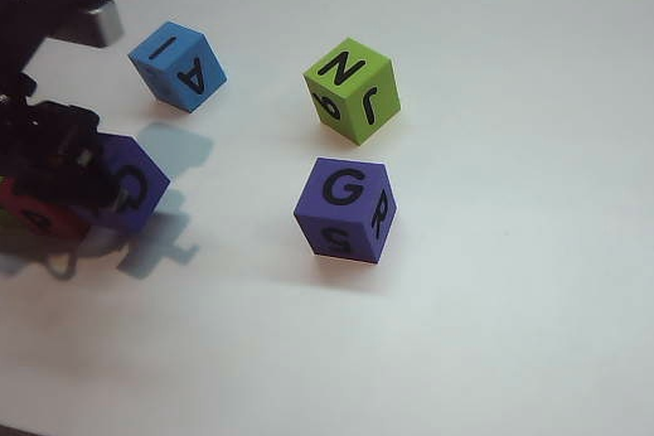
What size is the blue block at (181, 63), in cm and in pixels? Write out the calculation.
Real size ≈ 7.0 cm
Edges: (151, 89), (207, 42)
Apparent size = √((207 − 151)² + (89 − 42)²) = 73 px
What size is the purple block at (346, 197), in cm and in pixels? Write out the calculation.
Real size ≈ 6.8 cm
Edges: (338, 256), (352, 161)
Apparent size = √((352 − 338)² + (256 − 161)²) = 96 px
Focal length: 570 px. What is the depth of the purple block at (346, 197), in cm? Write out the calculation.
Depth = focal length × real size ÷ apparent size = 570 × 6.8 ÷ 96 = 40.4 cm
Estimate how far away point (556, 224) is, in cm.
40.0
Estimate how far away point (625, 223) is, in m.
0.391
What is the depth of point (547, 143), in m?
0.438
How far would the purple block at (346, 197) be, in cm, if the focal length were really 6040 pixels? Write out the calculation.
Depth = focal length × real size ÷ apparent size = 6040 × 6.8 ÷ 96 = 427.8 cm
